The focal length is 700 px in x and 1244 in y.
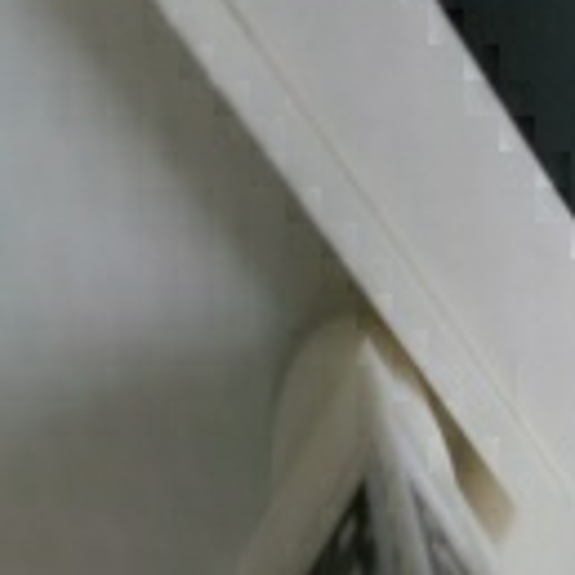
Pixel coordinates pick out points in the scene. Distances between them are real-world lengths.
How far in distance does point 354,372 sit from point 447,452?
0.059 feet

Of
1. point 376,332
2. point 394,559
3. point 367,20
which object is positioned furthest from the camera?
point 376,332

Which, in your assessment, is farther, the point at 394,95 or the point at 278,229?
the point at 278,229

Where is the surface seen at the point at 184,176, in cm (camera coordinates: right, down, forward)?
(-1.9, -1.2, 13.4)

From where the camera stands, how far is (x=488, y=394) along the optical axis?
11.3 cm

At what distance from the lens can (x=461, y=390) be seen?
0.370 ft

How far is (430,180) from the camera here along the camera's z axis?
10.9cm

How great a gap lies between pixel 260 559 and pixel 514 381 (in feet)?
0.148

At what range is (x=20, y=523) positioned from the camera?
14.3cm

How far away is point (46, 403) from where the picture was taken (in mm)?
140

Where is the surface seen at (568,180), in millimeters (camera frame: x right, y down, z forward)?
(57, -12, 138)

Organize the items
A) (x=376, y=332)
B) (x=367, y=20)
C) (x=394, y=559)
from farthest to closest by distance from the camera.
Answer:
1. (x=376, y=332)
2. (x=367, y=20)
3. (x=394, y=559)

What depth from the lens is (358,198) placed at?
0.358 feet

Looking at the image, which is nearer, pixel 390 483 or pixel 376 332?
pixel 390 483

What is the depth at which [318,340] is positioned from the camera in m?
0.134

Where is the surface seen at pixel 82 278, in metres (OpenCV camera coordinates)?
(-0.038, -0.001, 0.137)

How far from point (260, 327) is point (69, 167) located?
38 mm

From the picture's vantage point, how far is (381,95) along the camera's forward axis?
107 mm

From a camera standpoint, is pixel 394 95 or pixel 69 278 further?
pixel 69 278

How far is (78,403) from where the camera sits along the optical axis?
140 millimetres

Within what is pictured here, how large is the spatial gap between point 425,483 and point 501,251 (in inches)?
1.12

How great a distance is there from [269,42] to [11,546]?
0.080m
